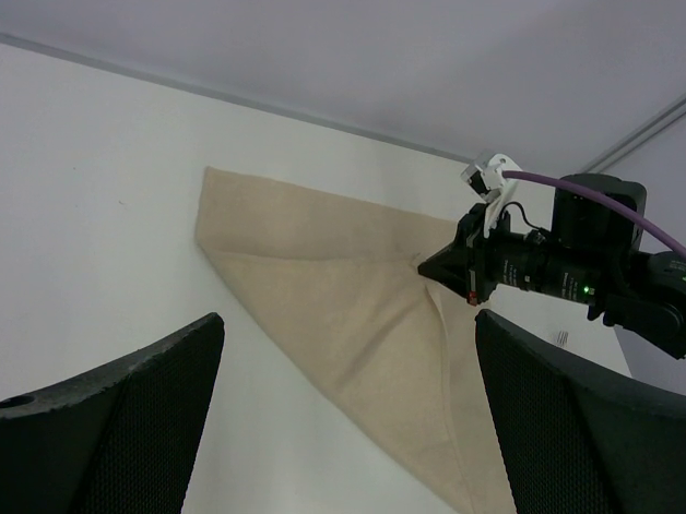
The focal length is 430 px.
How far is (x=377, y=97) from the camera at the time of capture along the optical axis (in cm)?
73.6

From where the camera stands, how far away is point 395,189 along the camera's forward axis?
75.8cm

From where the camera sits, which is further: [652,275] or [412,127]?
[412,127]

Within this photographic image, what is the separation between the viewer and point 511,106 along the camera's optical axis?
778 millimetres

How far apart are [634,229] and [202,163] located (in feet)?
1.736

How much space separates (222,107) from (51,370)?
440 millimetres

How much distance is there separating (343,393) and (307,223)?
25.0cm

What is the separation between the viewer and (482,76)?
71.0 cm

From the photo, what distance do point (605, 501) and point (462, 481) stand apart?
1.873ft

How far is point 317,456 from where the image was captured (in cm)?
50.4

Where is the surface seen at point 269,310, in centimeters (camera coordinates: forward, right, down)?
(56.0, -9.6, 7.0)

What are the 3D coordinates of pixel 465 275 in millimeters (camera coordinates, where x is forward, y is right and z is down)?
(466, 134, 20)

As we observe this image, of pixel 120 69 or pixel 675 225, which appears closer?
pixel 120 69

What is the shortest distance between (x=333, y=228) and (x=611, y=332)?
1.982ft

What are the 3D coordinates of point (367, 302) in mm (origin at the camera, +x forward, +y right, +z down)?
(625, 36, 67)

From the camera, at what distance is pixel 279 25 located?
0.597 metres

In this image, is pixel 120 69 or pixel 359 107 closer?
pixel 120 69

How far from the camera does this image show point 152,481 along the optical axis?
96mm

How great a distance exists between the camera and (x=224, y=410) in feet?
1.587

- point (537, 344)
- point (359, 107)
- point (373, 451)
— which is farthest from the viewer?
point (359, 107)

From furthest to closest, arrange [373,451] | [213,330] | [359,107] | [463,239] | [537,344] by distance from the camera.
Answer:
1. [359,107]
2. [373,451]
3. [463,239]
4. [213,330]
5. [537,344]

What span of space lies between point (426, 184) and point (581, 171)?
0.440 meters

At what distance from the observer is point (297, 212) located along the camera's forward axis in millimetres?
646
